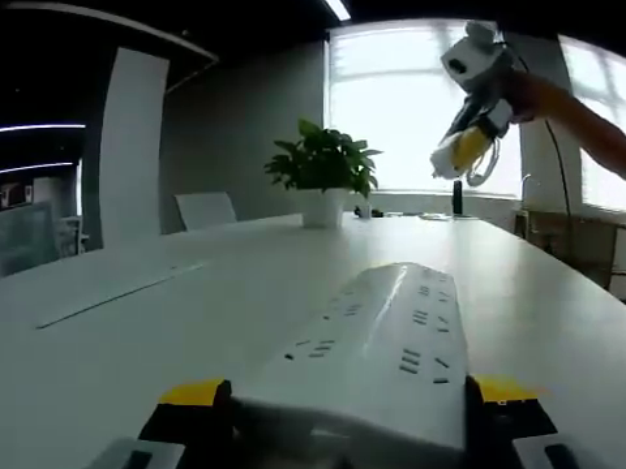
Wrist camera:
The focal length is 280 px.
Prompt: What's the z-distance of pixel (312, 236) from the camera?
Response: From the lens, pixel (312, 236) is about 66.8 centimeters away.

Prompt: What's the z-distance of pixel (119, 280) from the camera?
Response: From the lens, pixel (119, 280) is about 31.2 centimeters away.

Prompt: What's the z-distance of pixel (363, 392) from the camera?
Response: From the lens, pixel (363, 392) is about 8.2 centimeters away.

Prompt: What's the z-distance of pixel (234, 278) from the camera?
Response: From the lens, pixel (234, 278) is about 32.3 centimeters away.

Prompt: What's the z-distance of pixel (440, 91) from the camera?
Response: From the lens, pixel (440, 91) is about 200.1 centimeters away.

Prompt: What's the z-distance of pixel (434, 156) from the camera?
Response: From the lens, pixel (434, 156) is about 27.3 centimeters away.

